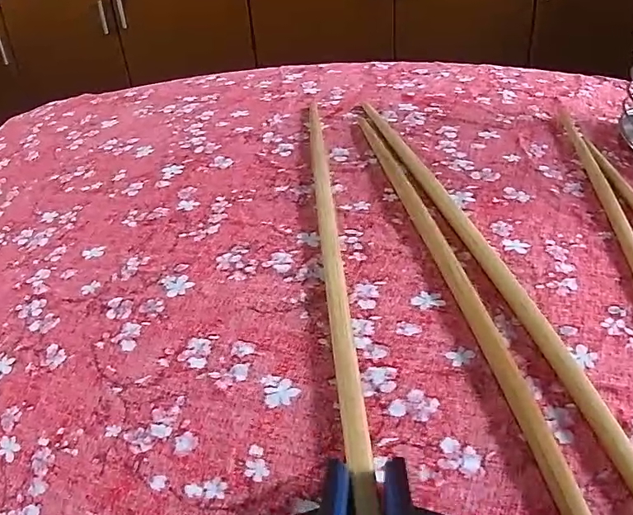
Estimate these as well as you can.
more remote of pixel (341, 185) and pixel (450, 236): Pixel (341, 185)
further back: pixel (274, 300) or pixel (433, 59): Pixel (433, 59)
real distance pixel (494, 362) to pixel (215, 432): 84 mm
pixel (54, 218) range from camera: 237 mm
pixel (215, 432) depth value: 136 mm
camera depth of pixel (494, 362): 142 mm
